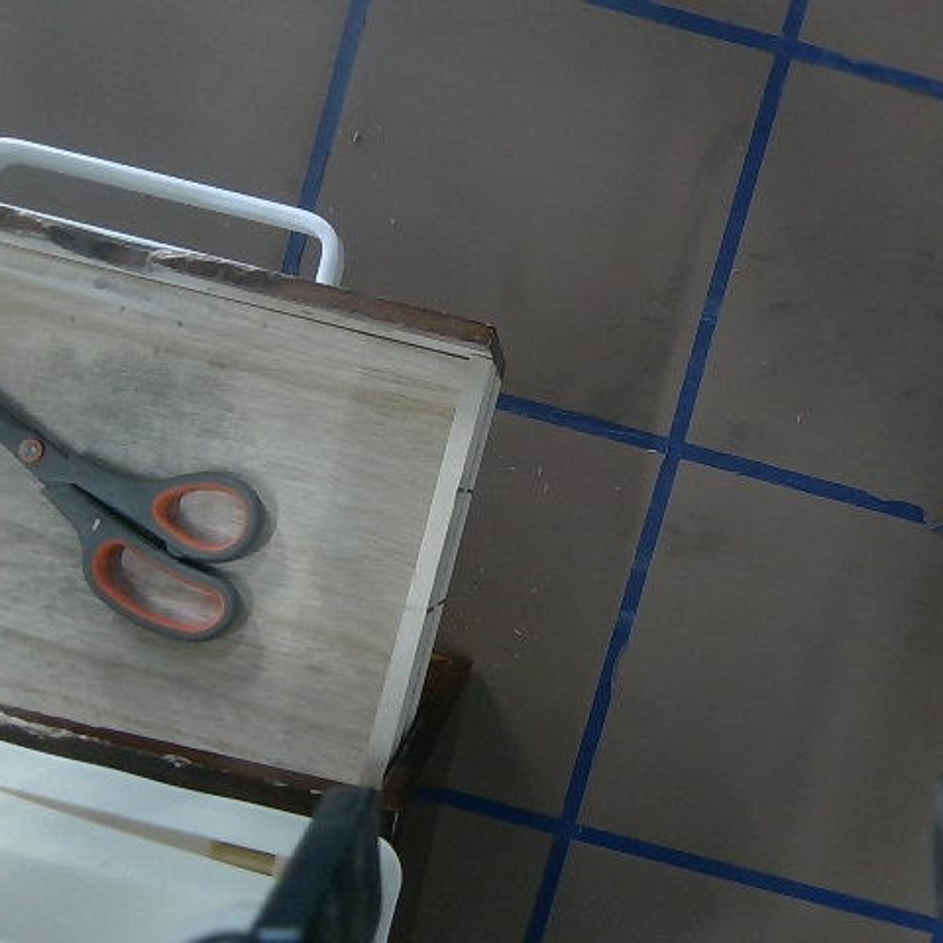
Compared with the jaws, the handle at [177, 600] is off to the left.
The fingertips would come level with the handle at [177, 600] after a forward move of twenty-five centimetres.
